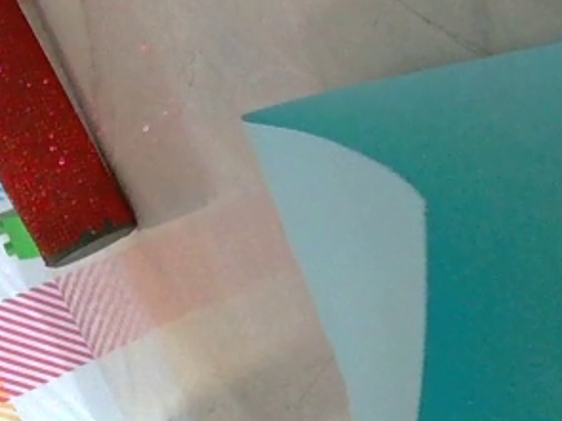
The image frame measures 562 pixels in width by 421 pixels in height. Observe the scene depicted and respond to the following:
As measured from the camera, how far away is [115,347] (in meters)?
0.528

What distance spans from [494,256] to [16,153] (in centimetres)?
25.5

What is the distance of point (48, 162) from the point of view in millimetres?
307

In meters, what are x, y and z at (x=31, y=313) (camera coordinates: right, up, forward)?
(-0.235, -0.099, 0.739)

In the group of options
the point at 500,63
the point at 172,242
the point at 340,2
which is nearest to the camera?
the point at 500,63

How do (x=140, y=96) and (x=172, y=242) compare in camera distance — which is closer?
(x=140, y=96)

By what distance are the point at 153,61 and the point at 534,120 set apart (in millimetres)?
163

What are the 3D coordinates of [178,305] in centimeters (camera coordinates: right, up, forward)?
(-4.2, -4.0, 31.8)

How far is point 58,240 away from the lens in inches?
12.00

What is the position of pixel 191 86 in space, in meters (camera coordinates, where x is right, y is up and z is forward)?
(-0.023, 0.033, 0.208)

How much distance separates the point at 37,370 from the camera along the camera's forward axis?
2.393ft

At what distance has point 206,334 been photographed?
300 mm

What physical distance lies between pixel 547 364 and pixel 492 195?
2.9 centimetres

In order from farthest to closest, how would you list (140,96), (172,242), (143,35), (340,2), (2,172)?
(2,172)
(172,242)
(140,96)
(143,35)
(340,2)

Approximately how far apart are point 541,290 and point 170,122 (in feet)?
0.533

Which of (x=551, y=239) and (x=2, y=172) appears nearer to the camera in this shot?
(x=551, y=239)

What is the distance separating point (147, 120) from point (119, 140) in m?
0.045

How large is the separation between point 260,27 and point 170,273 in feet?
0.549

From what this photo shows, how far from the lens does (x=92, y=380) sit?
29.25 inches

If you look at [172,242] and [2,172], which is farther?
[2,172]

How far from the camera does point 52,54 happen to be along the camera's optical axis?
0.331m

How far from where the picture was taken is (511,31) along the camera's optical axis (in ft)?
0.322

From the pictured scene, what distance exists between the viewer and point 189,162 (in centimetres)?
23.3
